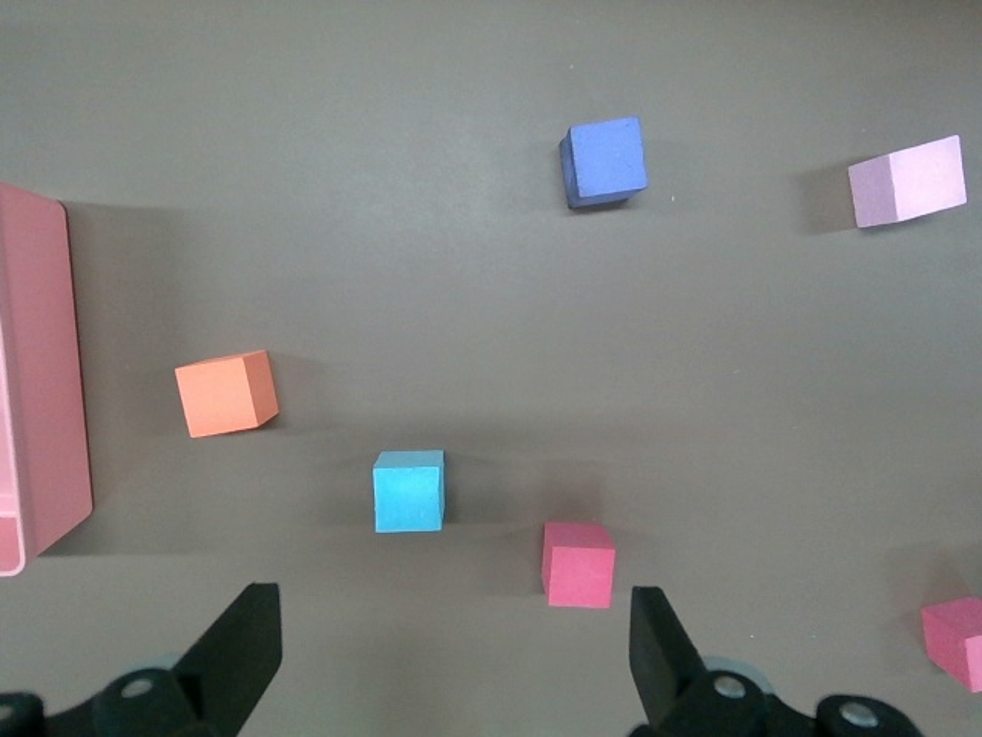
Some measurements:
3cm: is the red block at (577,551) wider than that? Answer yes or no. Yes
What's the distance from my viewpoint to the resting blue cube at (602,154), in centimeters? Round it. 49cm
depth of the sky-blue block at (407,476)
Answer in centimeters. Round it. 53cm
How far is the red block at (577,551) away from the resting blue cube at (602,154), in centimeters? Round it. 35cm
